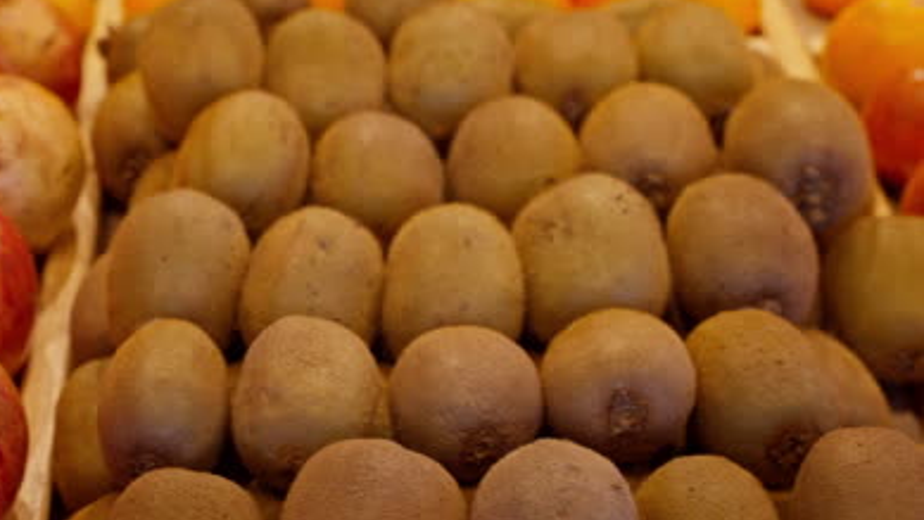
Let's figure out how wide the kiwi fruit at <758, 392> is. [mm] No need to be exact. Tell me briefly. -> Probably around 45 mm.
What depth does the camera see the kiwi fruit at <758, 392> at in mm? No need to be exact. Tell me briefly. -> Approximately 631 mm.
